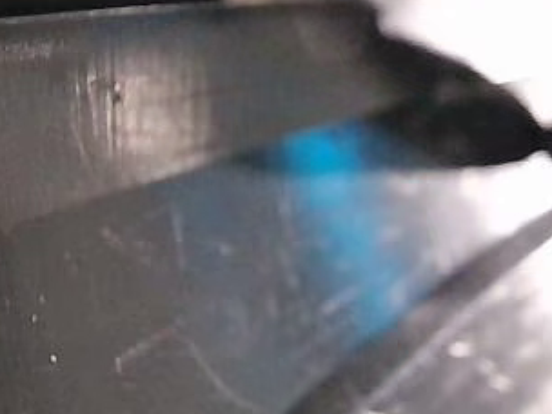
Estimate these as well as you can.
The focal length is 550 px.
**Question:** Say the depth of the spot at 57,400. Give it in centimetres. Just the number.
**Answer:** 6.7

**Question:** Camera distance of the spot at 88,349? Give it in centimetres. Just the number.
**Answer:** 6.9

**Question:** What's the range from the camera to the spot at 198,66? Give it in centimetres. Just the number.
**Answer:** 7.4

**Question:** Any idea how far the spot at 215,344 is from the spot at 88,349? Give it in centimetres. Just the number.
**Answer:** 1.6

